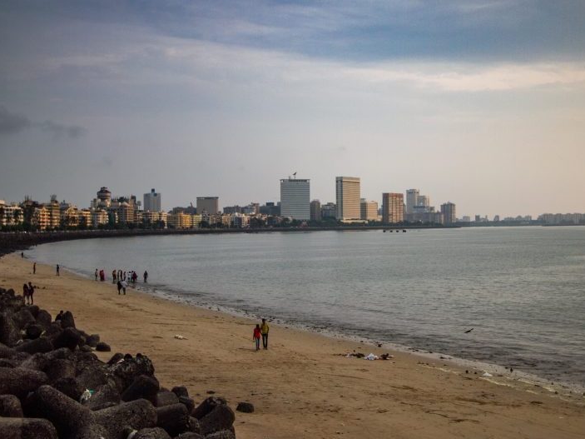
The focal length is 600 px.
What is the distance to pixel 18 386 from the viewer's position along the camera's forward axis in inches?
335

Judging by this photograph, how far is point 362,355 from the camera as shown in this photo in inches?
818

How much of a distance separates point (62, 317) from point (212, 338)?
20.5 feet

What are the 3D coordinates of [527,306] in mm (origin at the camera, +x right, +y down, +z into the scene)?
(14341, 5298, 35377)

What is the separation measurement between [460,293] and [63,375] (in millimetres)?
36387

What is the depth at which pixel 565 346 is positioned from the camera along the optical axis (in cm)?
2321

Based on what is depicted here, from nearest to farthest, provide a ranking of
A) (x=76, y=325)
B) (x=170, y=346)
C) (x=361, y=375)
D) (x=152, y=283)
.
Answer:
(x=361, y=375), (x=170, y=346), (x=76, y=325), (x=152, y=283)

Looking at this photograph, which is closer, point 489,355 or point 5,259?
point 489,355

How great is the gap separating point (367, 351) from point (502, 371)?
507cm

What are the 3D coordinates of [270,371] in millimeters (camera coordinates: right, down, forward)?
(-632, 4397, 17319)

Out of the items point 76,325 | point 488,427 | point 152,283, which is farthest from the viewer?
point 152,283

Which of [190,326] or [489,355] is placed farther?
[190,326]

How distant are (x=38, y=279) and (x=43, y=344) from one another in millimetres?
38145

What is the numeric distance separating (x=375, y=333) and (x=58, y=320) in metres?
13.6

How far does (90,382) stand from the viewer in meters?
9.76

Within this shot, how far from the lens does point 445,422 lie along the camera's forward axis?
501 inches

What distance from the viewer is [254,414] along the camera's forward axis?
12250mm

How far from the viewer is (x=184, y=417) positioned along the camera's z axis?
832 cm

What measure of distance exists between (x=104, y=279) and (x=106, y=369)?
47.5 metres

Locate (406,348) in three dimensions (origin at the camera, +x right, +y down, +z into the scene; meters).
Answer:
(4.47, 5.05, 23.03)

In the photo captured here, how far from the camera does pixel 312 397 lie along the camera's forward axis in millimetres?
14291

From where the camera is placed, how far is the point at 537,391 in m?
16.1

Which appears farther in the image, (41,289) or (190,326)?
(41,289)
